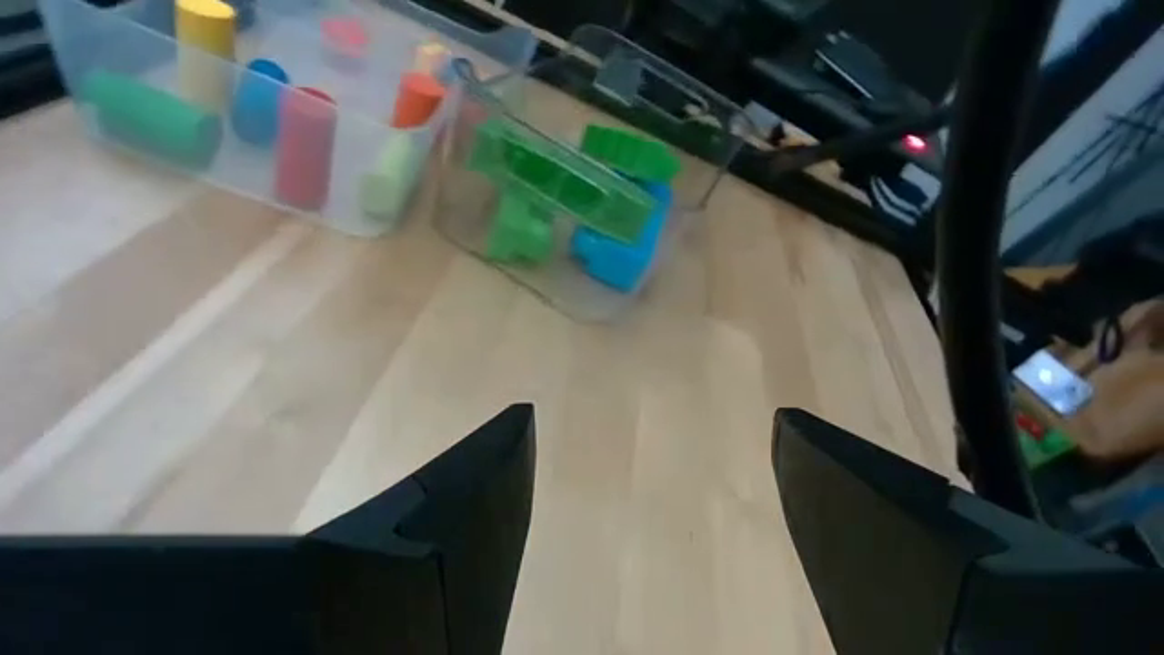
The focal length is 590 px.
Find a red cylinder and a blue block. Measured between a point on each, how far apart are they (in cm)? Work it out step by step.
Red cylinder: pixel (304, 146), depth ≈ 32.6 cm
Blue block: pixel (615, 261), depth ≈ 41.0 cm
Gap in the image plane ≈ 18.5 cm
Depth gap = 41.0 - 32.6 = 8.4 cm
Straight-line distance = sqrt(gap in the image plane^2 + depth gap^2) = sqrt(18.5^2 + 8.4^2) = 20.3 cm
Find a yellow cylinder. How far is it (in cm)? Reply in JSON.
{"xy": [208, 30], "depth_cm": 34.3}
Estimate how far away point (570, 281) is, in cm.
40.9
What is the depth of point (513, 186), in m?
0.385
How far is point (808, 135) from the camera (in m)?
0.927
